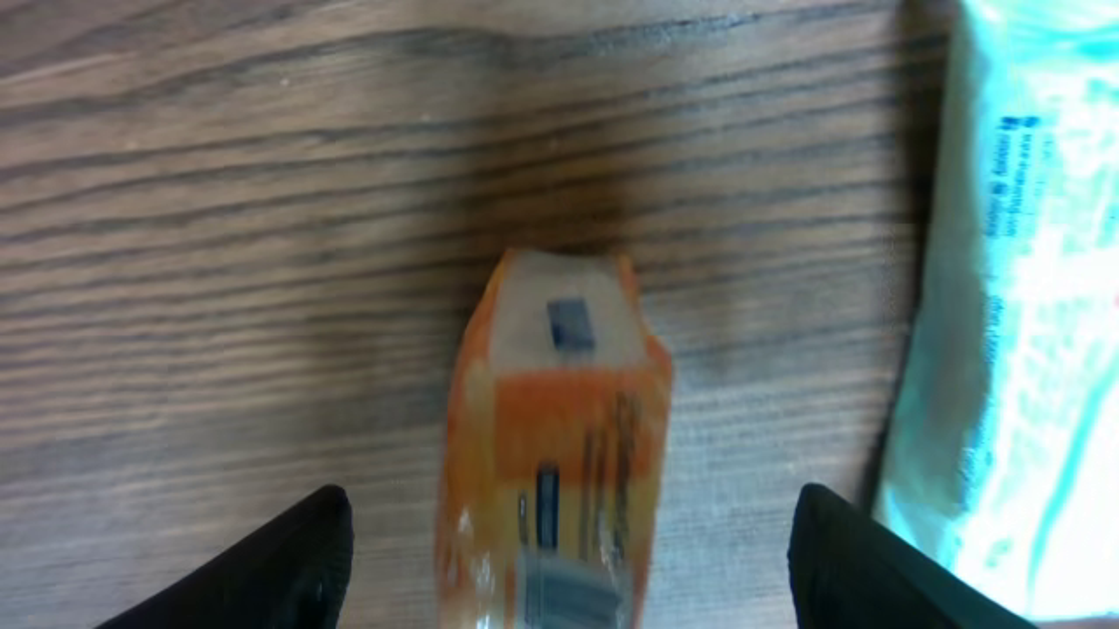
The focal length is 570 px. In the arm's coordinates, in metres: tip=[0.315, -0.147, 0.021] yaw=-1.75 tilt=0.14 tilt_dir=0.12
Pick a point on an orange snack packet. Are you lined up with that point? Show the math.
Orange snack packet: at (562, 390)
Going straight down, the gripper lands at: (562, 427)
Gap right in the image ≈ 0.002 m
Gap up in the image ≈ 0.035 m
Image right, in the arm's axes = (cos(yaw), sin(yaw)) = (cos(-1.75), sin(-1.75)) = (-0.178, -0.984)
Image up, in the arm's axes = (-sin(yaw), cos(yaw)) = (0.984, -0.178)
Move = gap right · image right + gap up · image up = 0.002 · (-0.178, -0.984) + 0.035 · (0.984, -0.178) = (0.034, -0.008) m
Goal = tip + move = (0.315, -0.147) + (0.034, -0.008) = (0.349, -0.155) m
Distance to move = √(0.034² + (-0.008)²) = 0.035 m
Lined up (within 0.02 m)? 0.035 ≥ 0.02, so no
